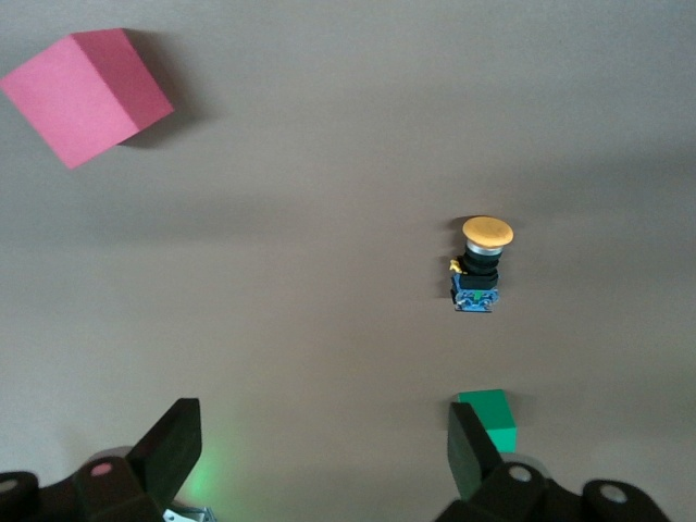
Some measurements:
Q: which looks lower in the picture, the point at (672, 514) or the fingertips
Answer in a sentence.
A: The point at (672, 514) is lower in the picture.
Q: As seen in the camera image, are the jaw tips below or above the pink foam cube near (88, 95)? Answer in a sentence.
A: The jaw tips appear below the pink foam cube near (88, 95) in the camera image.
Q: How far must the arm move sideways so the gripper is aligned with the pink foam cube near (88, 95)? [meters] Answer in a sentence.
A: The horizontal offset in the image from the tool tip to the pink foam cube near (88, 95) is 0.145 m left.
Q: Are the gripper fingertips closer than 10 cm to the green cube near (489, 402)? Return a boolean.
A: false
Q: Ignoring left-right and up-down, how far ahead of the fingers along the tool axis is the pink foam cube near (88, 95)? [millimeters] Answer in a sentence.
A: In the gripper's forward direction, the gap from the tips to the pink foam cube near (88, 95) measures 96 mm.
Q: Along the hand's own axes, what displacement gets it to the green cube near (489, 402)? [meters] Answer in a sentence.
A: Using the gripper's own axes, the move from the fingertips to the green cube near (489, 402) is 0.156 m right, 0.107 m down and 0.272 m forward.
